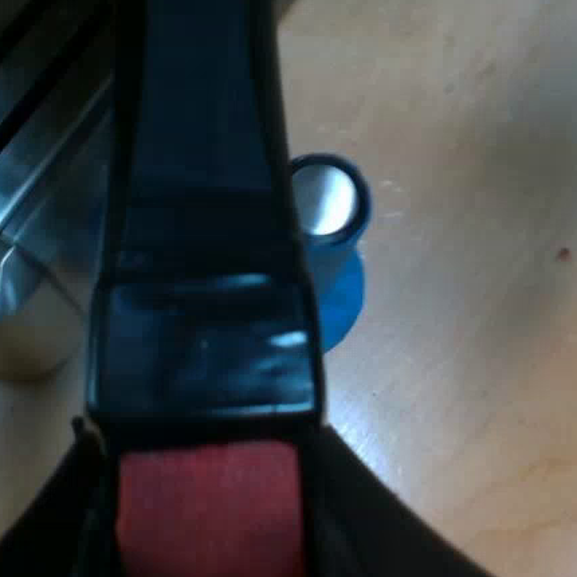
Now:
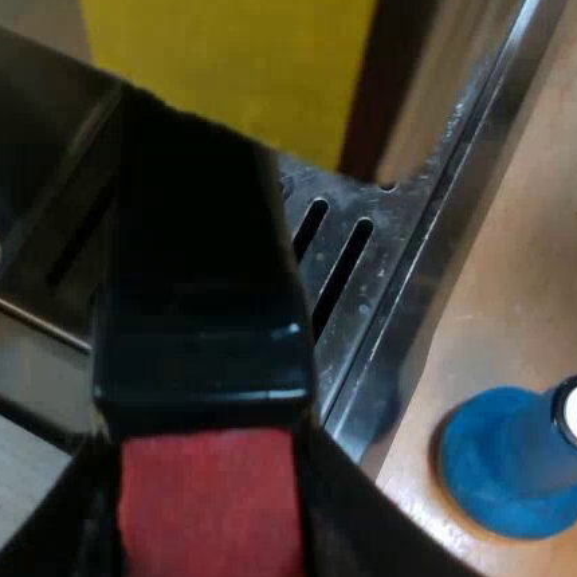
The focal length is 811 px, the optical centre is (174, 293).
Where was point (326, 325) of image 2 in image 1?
[50, 92]
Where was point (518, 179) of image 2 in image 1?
out of view
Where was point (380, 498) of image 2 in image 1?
on the gripper
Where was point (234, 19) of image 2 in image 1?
out of view
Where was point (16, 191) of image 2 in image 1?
out of view
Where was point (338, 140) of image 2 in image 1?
moved
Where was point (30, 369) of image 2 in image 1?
out of view
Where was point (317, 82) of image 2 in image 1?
out of view
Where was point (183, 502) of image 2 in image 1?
moved
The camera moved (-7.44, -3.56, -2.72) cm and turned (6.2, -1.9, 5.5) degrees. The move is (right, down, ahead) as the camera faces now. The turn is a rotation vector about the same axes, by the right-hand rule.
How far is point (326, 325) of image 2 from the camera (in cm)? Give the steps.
Match in image 1: (50, 92)
Lens distortion: small
With the camera's turn undone = (50, 92) rotated by (-6.2, 1.9, -5.5) degrees = (65, 195)
Parallax in x = 65 − 326 = -261 px
Pixels from centre = 65 − 174 = -109 px
Depth = (focal length × move right − pixels from centre × move ahead) ÷ parallax = (811 × (-7.44) − (-109) × (-2.72)) ÷ (-261) = (-6033.84 − 296.48) ÷ (-261) = -6330.32 ÷ (-261) = 24.3 cm
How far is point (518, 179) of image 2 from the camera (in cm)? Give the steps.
Match in image 1: out of view, so can't triangulate
Depth ≈ 32.6 cm
